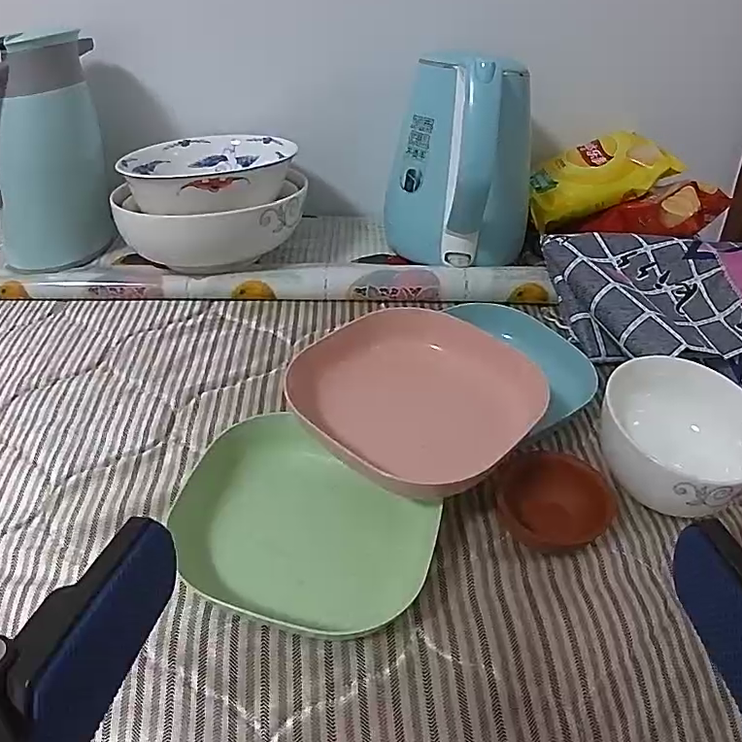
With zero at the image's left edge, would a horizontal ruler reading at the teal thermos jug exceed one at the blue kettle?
no
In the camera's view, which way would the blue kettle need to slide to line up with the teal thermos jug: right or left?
left
